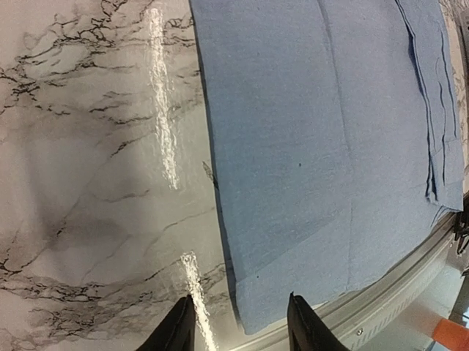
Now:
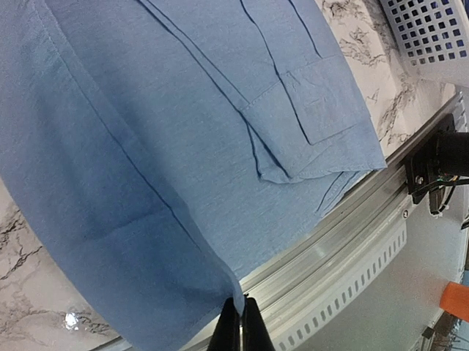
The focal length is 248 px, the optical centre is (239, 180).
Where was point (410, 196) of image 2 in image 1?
[454, 234]
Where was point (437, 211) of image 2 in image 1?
[459, 252]
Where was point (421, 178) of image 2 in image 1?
[463, 224]
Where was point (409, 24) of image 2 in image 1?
out of view
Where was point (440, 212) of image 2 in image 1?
[460, 253]
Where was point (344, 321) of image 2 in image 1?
[408, 311]
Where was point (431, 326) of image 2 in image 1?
out of view
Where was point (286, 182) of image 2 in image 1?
[433, 203]
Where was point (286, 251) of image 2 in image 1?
[417, 245]
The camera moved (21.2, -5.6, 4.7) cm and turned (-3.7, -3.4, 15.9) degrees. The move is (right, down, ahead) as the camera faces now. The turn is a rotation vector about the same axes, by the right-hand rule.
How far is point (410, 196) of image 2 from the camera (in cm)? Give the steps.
In image 1: (454, 234)
Lens distortion: too large to triangulate
Depth ≈ 26.0 cm
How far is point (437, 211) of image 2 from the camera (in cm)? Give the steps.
In image 1: (459, 252)
Lens distortion: too large to triangulate
Depth ≈ 30.7 cm
